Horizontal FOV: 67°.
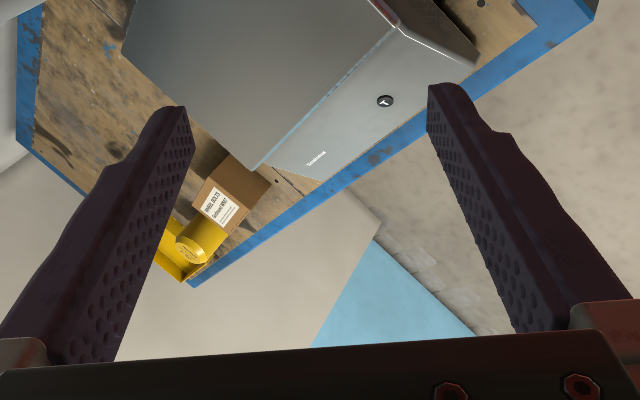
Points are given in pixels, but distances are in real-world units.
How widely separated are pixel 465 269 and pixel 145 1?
1.823 m

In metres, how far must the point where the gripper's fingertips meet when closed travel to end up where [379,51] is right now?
0.319

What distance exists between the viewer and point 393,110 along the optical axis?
53.9cm

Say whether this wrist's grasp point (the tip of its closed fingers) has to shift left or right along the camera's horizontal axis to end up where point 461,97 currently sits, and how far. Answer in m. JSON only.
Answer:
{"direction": "right", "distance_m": 0.047}

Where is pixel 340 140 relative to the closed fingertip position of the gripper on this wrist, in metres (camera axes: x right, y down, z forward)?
(0.030, -0.046, 0.434)

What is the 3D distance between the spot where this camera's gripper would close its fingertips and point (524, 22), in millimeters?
383

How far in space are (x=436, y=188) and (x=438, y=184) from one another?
0.94 inches

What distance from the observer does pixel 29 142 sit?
4.056 ft

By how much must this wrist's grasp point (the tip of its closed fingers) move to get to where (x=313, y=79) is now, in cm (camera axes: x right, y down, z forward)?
(-0.3, -9.5, 32.9)

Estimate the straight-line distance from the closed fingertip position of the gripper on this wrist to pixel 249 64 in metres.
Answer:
0.384

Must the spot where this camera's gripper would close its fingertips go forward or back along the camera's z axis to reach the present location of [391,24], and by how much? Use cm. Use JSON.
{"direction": "forward", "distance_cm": 24.6}

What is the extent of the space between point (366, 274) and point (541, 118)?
3.307ft

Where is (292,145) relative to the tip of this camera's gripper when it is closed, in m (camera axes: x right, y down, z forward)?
(-0.031, -0.041, 0.448)

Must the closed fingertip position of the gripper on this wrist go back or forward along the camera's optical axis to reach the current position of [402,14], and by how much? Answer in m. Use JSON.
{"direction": "forward", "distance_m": 0.271}

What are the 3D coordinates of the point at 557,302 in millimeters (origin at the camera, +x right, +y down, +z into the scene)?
(40, 17, 80)

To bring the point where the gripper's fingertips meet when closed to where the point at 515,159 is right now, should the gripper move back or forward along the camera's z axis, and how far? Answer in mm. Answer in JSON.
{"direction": "back", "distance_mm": 49}

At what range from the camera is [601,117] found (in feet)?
4.445

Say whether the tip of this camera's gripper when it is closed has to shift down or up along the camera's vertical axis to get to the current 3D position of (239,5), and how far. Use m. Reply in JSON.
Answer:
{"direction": "up", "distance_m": 0.164}

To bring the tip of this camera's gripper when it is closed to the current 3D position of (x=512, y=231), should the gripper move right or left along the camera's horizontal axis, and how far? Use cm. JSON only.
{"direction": "right", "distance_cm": 4.2}

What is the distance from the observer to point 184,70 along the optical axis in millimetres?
583
